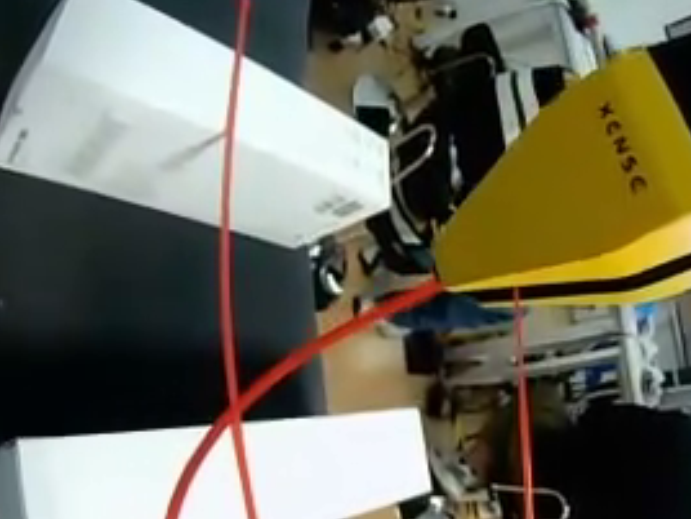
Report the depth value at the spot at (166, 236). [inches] 15.2
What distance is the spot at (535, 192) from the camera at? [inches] 3.0
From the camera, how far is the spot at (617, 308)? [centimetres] 156.5
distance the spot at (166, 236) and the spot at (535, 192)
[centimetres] 34.9
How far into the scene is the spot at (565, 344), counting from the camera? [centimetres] 178.3
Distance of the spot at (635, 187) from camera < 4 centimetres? No.
